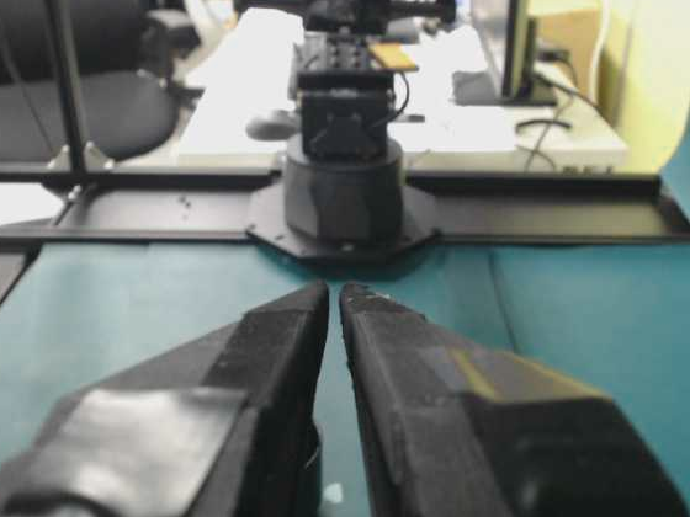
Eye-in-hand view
Input: What's the camera's distance to the spot at pixel (215, 207)? (in centimeters) Roughly is fine.
Output: ~90 cm
Input: By what amount is the spot at pixel (593, 177) deeper than the spot at pixel (171, 314)? (in centimeters) Roughly is fine.
Output: ~26 cm
Input: What depth does the camera see the spot at pixel (409, 272) at? (in centimeters) Roughly is fine.
Output: ~77 cm
